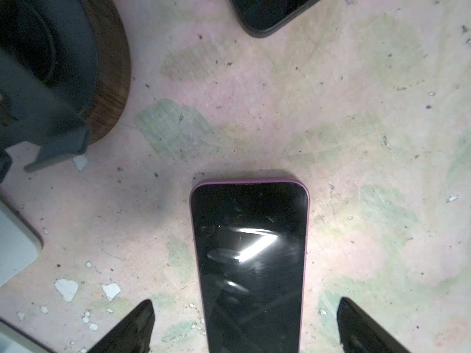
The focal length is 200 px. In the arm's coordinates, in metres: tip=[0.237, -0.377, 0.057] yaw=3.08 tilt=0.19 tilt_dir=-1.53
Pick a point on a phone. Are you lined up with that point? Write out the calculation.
Phone: at (249, 259)
Spot straight below the gripper: (246, 257)
Gap right in the picture ≈ 0.001 m
Gap up in the picture ≈ -0.002 m
Picture right, in the arm's axes = (cos(yaw), sin(yaw)) = (cos(3.08), sin(3.08)) = (-0.998, 0.062)
Picture up, in the arm's axes = (-sin(yaw), cos(yaw)) = (-0.062, -0.998)
Move = gap right × picture right + gap up × picture up = 0.001 × (-0.998, 0.062) + (-0.002) × (-0.062, -0.998) = (-0.001, 0.002) m
New position = tip + move = (0.237, -0.377) + (-0.001, 0.002) = (0.236, -0.375) m
Distance to move = √((-0.001)² + 0.002²) = 0.002 m
Lined up (within 0.02 m)? 0.002 < 0.02, so yes
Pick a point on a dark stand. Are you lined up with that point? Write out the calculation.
Dark stand: at (61, 77)
Spot straight below the gripper: (246, 257)
Gap right in the picture ≈ -0.090 m
Gap up in the picture ≈ 0.097 m
Picture right, in the arm's axes = (cos(yaw), sin(yaw)) = (cos(3.08), sin(3.08)) = (-0.998, 0.062)
Picture up, in the arm's axes = (-sin(yaw), cos(yaw)) = (-0.062, -0.998)
Move = gap right × picture right + gap up × picture up = -0.090 × (-0.998, 0.062) + 0.097 × (-0.062, -0.998) = (0.084, -0.102) m
New position = tip + move = (0.237, -0.377) + (0.084, -0.102) = (0.321, -0.479) m
Distance to move = √(0.084² + (-0.102)²) = 0.132 m
Lined up (within 0.02 m)? 0.132 ≥ 0.02, so no
